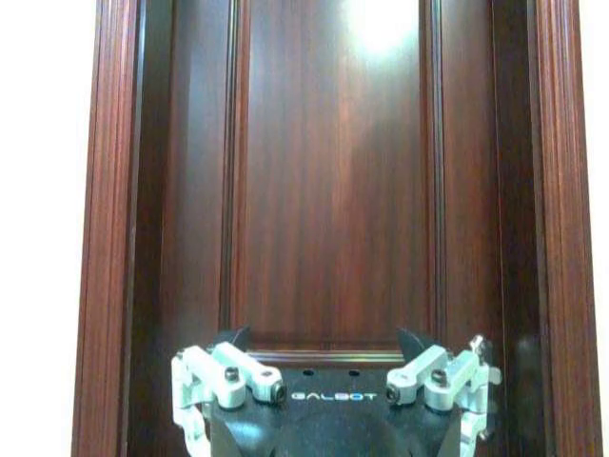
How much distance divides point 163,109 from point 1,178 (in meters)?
0.273

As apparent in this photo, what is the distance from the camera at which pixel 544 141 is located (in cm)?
52.2

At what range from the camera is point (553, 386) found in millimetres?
485

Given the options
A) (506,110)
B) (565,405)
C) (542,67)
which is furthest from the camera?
(506,110)

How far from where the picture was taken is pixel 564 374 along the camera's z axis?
48.2 centimetres

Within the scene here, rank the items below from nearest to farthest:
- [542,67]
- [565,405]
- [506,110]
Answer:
[565,405], [542,67], [506,110]

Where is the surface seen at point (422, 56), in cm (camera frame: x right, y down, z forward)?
(23.6, -27.3, 64.1)

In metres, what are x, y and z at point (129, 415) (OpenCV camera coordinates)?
(-0.286, 0.219, 0.491)

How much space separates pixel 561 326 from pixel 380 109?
0.418 meters

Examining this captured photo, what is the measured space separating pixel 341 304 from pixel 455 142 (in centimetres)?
33.5

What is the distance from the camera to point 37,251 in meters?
0.512

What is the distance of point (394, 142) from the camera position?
2.053 ft

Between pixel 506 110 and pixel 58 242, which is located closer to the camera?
pixel 58 242

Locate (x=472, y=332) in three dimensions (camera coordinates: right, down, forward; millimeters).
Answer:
(312, 144, 592)

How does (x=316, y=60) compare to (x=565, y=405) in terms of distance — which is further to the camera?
(x=316, y=60)

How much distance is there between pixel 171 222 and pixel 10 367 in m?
0.292

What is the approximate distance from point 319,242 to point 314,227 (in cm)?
2.4

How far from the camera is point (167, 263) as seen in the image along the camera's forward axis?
0.591 m

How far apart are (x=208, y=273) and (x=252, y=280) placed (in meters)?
0.085

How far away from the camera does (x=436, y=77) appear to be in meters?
0.636

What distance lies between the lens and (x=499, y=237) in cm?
60.1

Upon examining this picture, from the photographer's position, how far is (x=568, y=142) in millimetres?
513

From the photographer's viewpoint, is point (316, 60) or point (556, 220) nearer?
point (556, 220)
